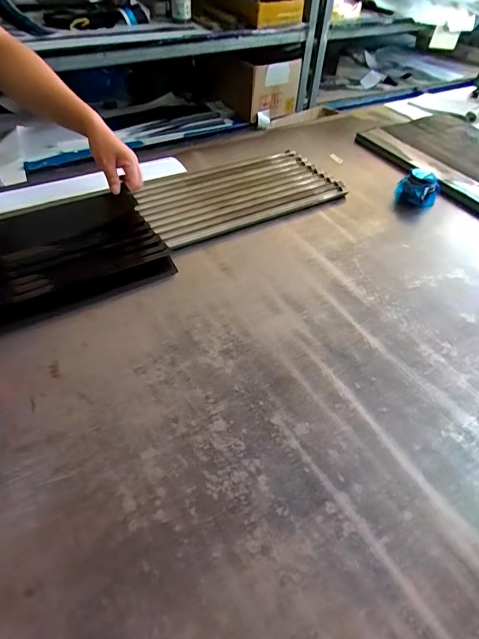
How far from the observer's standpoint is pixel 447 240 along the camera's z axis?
78.0cm

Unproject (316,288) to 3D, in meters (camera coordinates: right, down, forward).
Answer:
(0.123, -0.050, 0.663)

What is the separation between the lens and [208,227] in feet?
2.489

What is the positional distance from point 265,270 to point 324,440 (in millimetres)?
307

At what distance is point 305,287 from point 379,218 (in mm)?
280

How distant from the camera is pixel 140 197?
0.779 meters

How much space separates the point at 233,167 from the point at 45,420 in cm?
64.5

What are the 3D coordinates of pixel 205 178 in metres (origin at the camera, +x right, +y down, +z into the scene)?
(-0.070, -0.293, 0.859)

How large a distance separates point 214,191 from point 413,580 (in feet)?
2.313

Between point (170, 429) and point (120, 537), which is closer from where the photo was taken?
point (120, 537)

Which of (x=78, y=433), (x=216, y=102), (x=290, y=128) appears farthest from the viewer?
(x=216, y=102)

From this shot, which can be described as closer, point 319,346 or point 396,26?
point 319,346

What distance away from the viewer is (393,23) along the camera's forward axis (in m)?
1.970

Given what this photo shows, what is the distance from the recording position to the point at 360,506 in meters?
0.434

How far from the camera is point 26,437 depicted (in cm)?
46.5

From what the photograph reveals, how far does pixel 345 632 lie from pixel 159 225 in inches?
25.04

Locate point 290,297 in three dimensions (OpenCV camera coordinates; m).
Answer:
(0.080, -0.034, 0.645)

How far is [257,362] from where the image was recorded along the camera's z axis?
1.838 feet

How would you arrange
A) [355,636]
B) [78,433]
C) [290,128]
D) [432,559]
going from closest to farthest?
[355,636] < [432,559] < [78,433] < [290,128]

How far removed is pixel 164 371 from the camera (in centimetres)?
54.6

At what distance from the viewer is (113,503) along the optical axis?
1.390ft

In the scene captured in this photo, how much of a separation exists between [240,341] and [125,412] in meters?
0.182

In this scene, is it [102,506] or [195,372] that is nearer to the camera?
[102,506]
